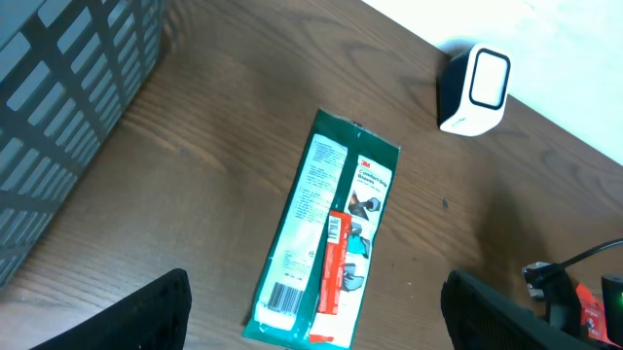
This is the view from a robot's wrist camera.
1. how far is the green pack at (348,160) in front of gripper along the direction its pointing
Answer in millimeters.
About 329 millimeters.
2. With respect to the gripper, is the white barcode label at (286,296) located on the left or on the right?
Left, I think.
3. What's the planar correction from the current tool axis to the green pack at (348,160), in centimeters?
Move the gripper 4.7 centimeters to the right and 10.1 centimeters down.
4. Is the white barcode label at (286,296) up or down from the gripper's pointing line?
Go down.
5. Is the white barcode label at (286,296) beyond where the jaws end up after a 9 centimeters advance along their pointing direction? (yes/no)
Yes.
